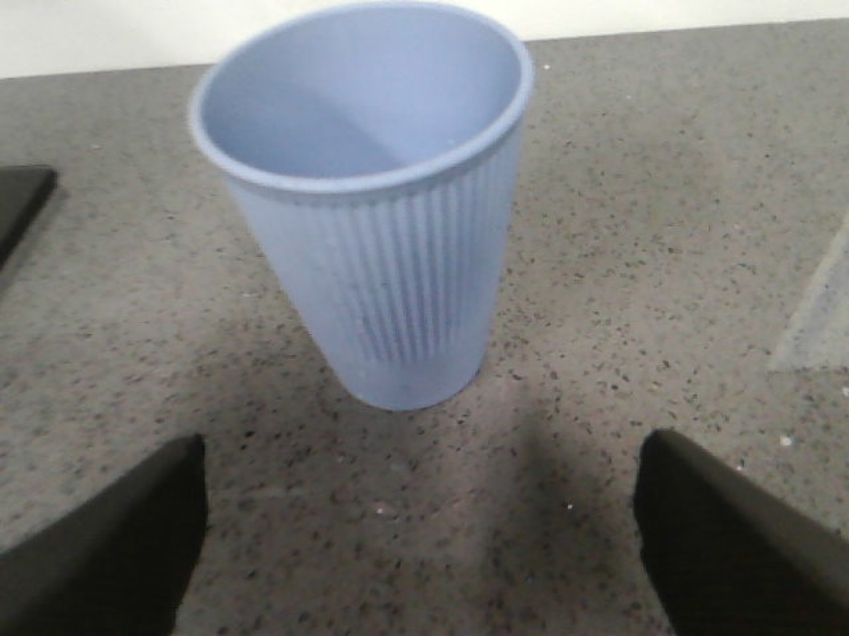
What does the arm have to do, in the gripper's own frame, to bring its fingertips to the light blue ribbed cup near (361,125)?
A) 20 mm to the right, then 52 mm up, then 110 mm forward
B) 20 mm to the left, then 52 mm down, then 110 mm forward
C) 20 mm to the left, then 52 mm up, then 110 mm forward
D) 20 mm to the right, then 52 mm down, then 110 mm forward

C

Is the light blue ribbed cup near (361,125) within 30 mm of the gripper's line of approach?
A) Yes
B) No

B

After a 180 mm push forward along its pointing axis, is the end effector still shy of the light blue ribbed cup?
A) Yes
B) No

B

